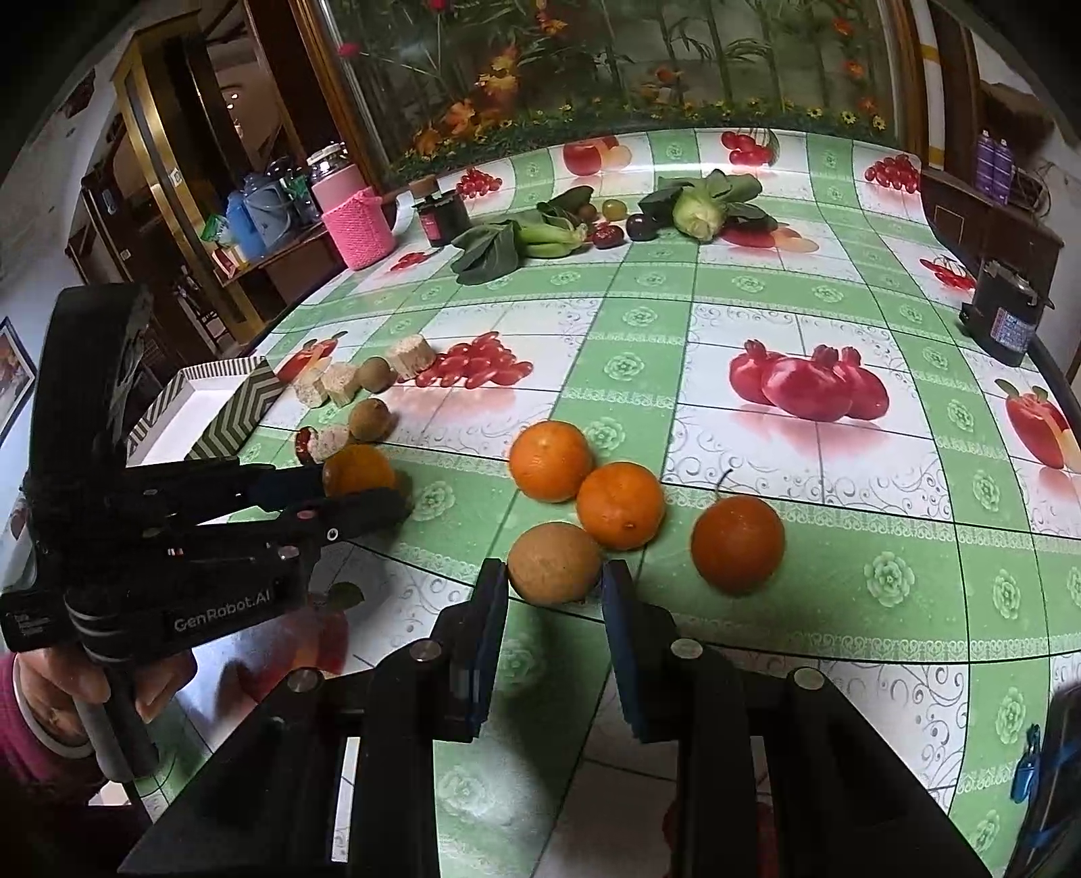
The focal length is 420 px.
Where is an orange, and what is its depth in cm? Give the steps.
Position in the image: (621, 498)
Edges: (590, 473), (653, 536)
Apparent span = √((653 - 590)² + (536 - 473)²) = 89 px
Actual span ≈ 3.1 cm
Distance = focal length × actual span / apparent span = 420 × 3.1 / 89 = 14.6 cm
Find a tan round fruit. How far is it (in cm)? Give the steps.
Position in the image: (553, 562)
Edges: (509, 570), (601, 555)
Apparent span = √((601 - 509)² + (570 - 555)²) = 93 px
Actual span ≈ 2.7 cm
Distance = focal length × actual span / apparent span = 420 × 2.7 / 93 = 12.2 cm
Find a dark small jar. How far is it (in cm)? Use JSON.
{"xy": [444, 217], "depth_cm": 41.5}
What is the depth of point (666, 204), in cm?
30.2
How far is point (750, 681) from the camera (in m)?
0.070
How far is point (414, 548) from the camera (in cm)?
17.0
